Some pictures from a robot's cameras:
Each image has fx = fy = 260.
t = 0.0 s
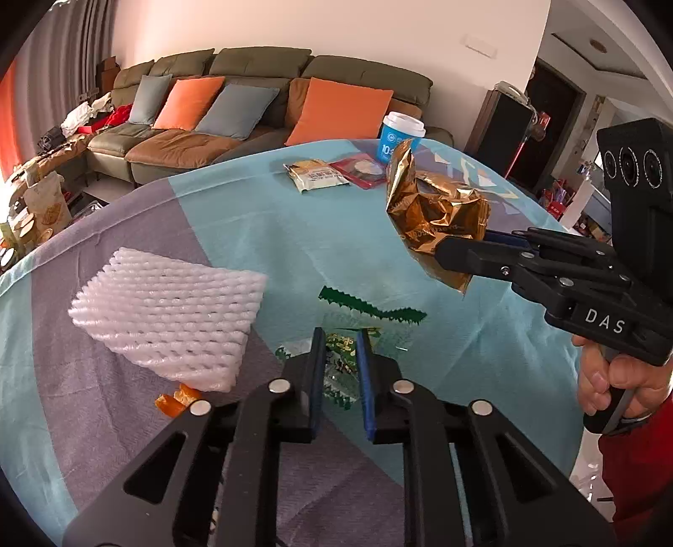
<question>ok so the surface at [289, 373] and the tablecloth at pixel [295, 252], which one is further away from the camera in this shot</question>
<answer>The tablecloth at pixel [295, 252].</answer>
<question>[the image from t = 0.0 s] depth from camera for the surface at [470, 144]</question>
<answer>50 inches.</answer>
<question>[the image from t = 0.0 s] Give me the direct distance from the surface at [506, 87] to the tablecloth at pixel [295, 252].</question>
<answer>59 inches.</answer>
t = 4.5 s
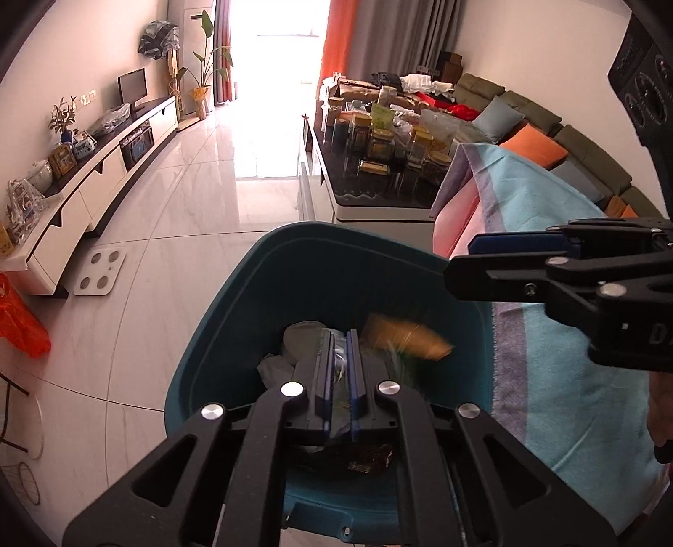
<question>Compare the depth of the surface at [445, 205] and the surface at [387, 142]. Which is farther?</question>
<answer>The surface at [387, 142].</answer>
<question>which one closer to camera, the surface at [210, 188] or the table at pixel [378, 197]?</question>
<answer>The table at pixel [378, 197].</answer>
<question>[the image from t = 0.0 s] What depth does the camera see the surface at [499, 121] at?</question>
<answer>39 inches.</answer>
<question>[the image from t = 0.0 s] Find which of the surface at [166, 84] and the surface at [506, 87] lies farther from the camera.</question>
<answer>The surface at [166, 84].</answer>
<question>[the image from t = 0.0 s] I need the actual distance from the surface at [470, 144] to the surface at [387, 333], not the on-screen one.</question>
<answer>62 inches.</answer>
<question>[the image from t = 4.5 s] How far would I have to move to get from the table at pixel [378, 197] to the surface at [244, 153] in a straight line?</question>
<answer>57 inches.</answer>
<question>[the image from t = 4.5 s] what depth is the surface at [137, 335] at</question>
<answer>28 inches.</answer>
